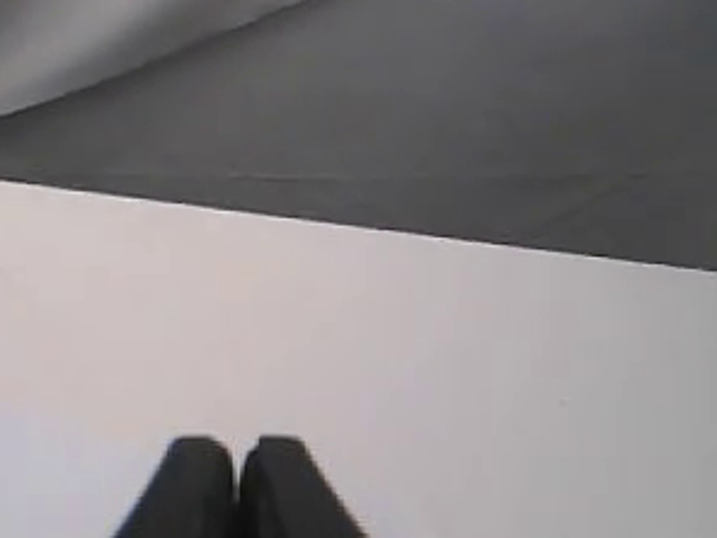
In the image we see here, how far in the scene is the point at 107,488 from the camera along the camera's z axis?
1.759 ft

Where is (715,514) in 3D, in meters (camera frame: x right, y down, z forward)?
(0.147, 0.102, 0.523)

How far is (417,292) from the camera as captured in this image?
65.3 centimetres

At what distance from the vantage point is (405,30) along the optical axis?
91.8 cm

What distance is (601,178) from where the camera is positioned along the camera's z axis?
0.962 metres

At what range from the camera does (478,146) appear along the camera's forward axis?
3.179 feet

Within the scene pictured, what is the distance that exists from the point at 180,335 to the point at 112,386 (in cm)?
5.0

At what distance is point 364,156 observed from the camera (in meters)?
0.998

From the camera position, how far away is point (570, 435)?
56.3 centimetres

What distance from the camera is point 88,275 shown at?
0.677m

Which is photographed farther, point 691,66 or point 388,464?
point 691,66

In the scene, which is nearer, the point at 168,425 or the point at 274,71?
the point at 168,425

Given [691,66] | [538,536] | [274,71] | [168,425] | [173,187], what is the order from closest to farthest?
[538,536] < [168,425] < [691,66] < [274,71] < [173,187]

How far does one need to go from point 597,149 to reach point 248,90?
11.03 inches

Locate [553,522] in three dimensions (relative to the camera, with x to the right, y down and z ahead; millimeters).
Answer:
(81, 107, 520)

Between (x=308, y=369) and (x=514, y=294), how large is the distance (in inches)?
4.85

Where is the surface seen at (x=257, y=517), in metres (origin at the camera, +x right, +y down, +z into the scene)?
(-0.008, 0.020, 0.098)

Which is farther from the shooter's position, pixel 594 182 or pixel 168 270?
pixel 594 182

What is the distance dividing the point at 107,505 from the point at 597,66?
53.7cm

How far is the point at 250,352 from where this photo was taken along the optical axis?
61.5 cm

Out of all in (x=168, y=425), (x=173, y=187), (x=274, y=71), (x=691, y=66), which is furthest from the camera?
(x=173, y=187)

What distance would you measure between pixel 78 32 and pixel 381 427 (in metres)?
0.545

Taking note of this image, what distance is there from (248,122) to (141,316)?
39.0cm
